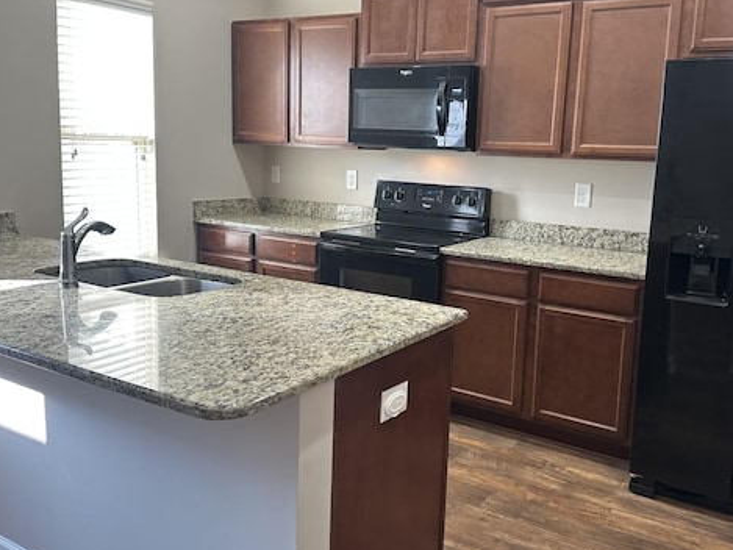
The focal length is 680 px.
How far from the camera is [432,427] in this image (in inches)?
77.7

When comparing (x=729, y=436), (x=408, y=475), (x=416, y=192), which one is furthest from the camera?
(x=416, y=192)

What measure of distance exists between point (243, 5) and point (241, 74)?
45 centimetres

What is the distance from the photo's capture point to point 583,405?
9.95 ft

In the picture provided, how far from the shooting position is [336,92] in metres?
3.88

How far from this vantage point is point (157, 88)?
12.6ft

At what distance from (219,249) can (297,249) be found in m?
0.62

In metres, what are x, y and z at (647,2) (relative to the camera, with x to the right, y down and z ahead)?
(1.21, -1.17, 2.84)

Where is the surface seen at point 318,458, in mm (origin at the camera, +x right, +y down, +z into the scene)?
(-106, 405, 1534)

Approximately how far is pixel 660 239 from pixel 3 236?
9.31 ft

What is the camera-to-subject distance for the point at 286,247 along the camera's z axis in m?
3.90

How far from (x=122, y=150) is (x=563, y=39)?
7.82ft

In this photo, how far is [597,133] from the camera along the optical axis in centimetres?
305

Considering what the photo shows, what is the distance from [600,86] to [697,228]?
88 cm

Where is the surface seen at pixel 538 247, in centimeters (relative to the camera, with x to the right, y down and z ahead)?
(86, -14, 339)

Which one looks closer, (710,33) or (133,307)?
(133,307)

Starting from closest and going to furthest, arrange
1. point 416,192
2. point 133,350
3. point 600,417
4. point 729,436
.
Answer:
point 133,350
point 729,436
point 600,417
point 416,192

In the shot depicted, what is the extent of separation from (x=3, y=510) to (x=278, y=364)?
129 centimetres

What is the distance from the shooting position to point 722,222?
2.42 m

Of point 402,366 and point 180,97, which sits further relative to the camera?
point 180,97

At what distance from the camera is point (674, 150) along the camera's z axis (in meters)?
2.47

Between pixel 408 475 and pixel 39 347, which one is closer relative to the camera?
pixel 39 347

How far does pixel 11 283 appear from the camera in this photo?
2.21 m
